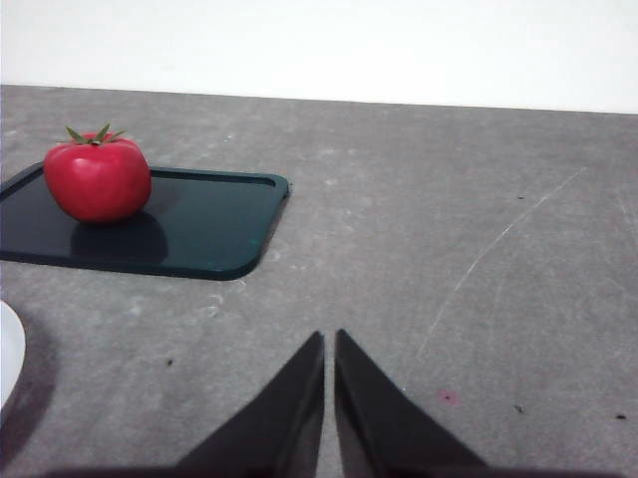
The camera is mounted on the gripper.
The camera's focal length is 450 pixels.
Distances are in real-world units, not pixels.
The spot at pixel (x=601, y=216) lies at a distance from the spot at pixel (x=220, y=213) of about 343 millimetres.
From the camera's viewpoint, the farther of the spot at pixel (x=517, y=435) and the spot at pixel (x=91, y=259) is the spot at pixel (x=91, y=259).
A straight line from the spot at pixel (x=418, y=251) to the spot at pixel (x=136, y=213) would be 245 millimetres long.
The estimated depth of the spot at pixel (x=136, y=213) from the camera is 395 millimetres.
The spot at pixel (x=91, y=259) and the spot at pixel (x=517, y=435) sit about 300 millimetres from each other.
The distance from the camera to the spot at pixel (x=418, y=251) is 360 millimetres.
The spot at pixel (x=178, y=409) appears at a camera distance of 236 millimetres.
